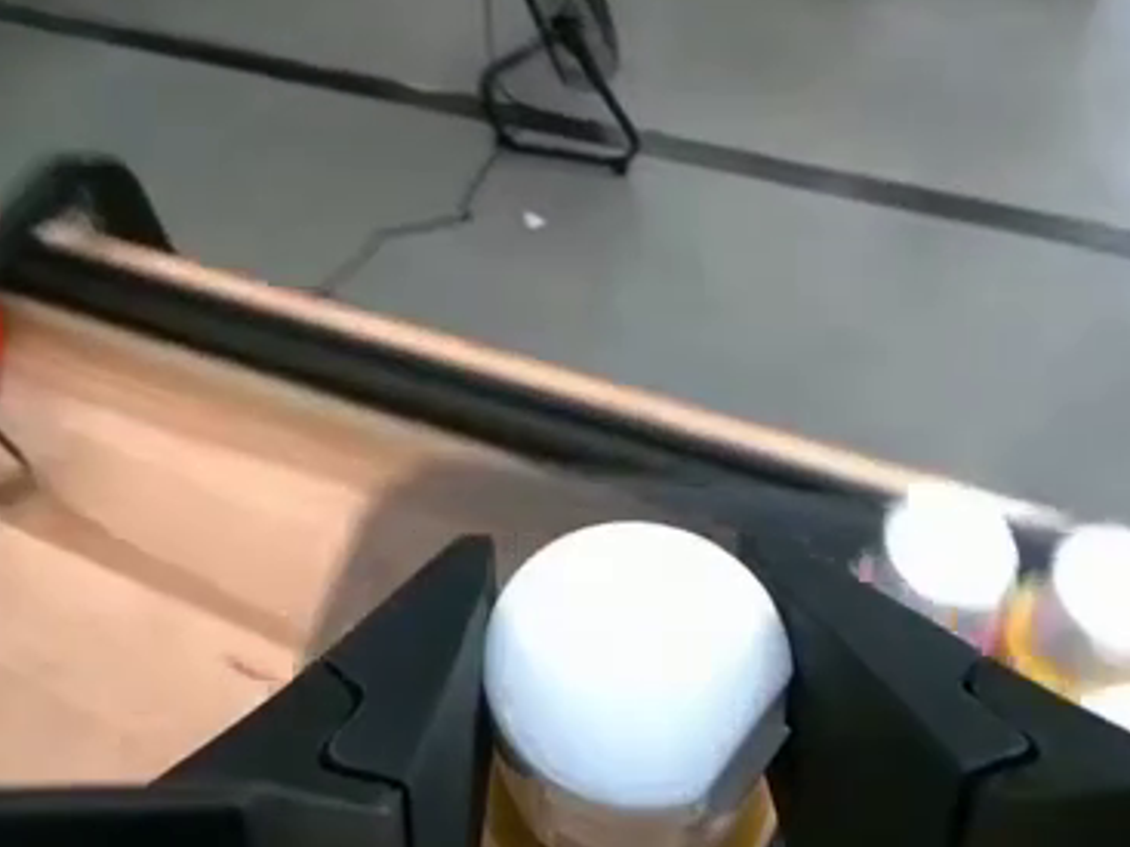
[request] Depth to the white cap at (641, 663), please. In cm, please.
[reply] The photo places the white cap at (641, 663) at a depth of 8.9 cm.
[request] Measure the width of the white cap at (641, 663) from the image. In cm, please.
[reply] The white cap at (641, 663) has a width of 2.6 cm.
